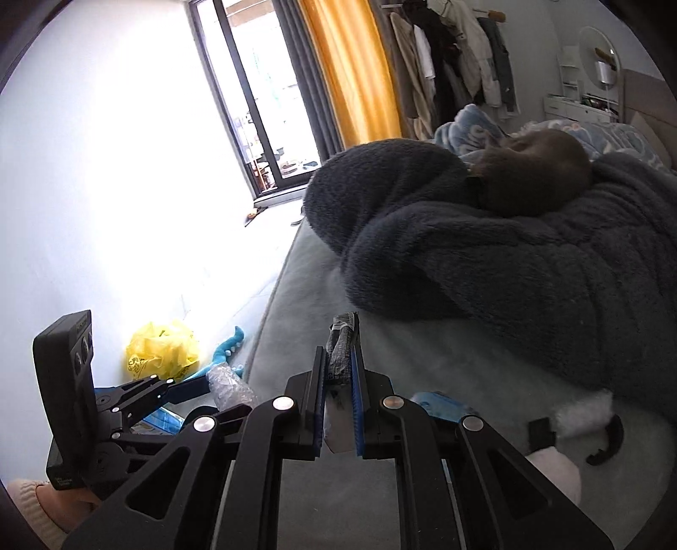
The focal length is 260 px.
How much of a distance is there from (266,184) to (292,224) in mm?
881

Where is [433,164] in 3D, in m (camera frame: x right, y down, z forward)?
(0.113, -0.144, 0.272)

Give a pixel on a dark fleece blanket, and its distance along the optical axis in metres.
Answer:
(507, 262), 0.181 metres

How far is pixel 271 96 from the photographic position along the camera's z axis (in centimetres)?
167.8

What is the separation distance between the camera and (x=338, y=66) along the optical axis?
1239 millimetres

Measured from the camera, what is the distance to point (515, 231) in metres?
0.198

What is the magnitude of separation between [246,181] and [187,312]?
1344 mm

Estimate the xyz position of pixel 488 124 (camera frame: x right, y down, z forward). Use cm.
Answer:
(31.3, -33.5, 39.6)

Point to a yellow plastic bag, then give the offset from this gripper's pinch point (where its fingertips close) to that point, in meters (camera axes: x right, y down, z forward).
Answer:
(163, 351), offset (-0.673, 0.218, 0.686)

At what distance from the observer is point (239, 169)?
195.3 centimetres

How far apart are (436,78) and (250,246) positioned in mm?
1587

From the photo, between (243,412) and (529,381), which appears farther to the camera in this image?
(529,381)

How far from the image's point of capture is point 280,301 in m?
0.377

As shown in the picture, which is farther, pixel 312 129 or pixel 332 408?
pixel 312 129

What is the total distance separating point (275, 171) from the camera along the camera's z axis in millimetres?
2099

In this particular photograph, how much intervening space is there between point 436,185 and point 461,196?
3.6 centimetres

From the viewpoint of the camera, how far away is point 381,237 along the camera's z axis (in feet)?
0.749

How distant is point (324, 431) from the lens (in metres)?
0.111

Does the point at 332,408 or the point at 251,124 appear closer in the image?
the point at 332,408
